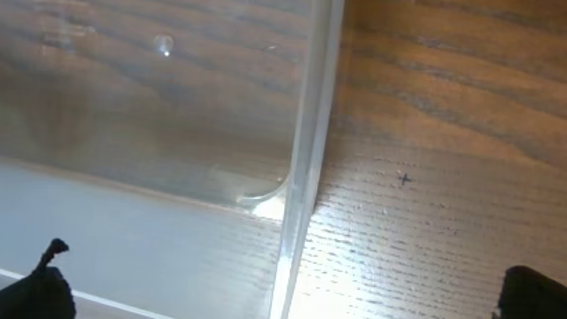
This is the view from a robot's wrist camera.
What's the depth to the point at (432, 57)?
Somewhere near 19.4 centimeters.
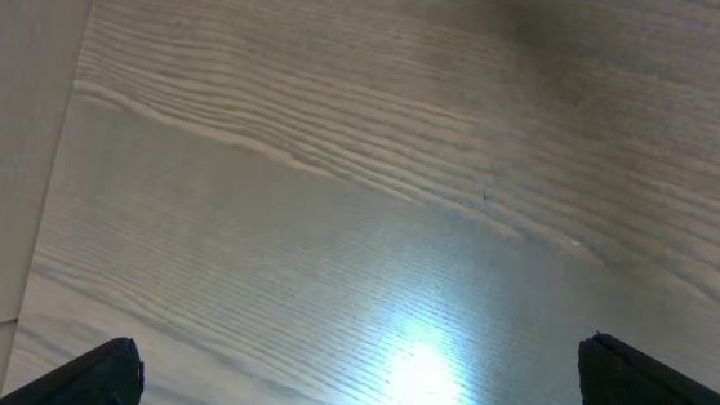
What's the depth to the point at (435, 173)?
Somewhere near 33.6 centimeters.
